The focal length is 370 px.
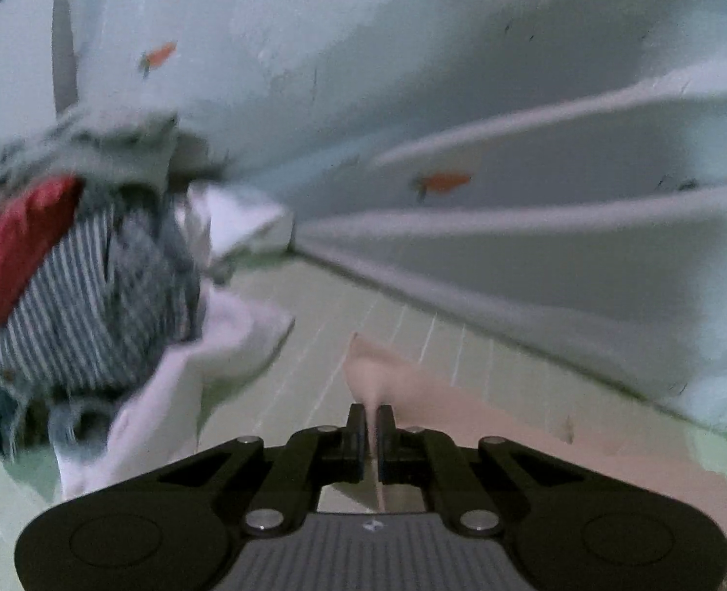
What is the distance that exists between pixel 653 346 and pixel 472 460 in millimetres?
427

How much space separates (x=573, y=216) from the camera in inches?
12.94

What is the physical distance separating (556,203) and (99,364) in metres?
0.459

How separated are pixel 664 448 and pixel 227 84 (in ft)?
2.283

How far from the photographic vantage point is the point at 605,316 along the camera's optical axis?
1.191ft

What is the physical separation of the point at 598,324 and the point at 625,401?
11.9 cm

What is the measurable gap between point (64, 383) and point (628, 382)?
0.609 meters

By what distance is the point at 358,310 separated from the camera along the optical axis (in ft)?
1.418

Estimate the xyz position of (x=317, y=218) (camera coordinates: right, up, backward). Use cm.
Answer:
(-6.1, 10.3, -47.5)

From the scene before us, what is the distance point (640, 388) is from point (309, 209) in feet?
1.684

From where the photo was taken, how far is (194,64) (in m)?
0.339

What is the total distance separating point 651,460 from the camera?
294mm

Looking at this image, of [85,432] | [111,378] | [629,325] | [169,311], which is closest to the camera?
[85,432]

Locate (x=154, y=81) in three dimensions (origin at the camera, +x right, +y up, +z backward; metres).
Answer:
(-0.273, 0.286, -0.356)

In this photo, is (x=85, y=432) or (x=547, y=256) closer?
(x=85, y=432)

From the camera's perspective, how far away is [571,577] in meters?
0.035

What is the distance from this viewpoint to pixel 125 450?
0.195 metres

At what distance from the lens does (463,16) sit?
0.869 feet

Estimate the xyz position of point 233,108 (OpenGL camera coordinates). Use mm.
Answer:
(-154, 225, -372)

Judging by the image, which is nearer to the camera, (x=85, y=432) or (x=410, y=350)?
(x=85, y=432)

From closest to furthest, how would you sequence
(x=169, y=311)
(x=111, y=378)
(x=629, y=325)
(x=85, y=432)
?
(x=85, y=432) < (x=111, y=378) < (x=169, y=311) < (x=629, y=325)

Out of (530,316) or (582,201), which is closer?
(582,201)

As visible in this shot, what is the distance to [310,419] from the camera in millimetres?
305
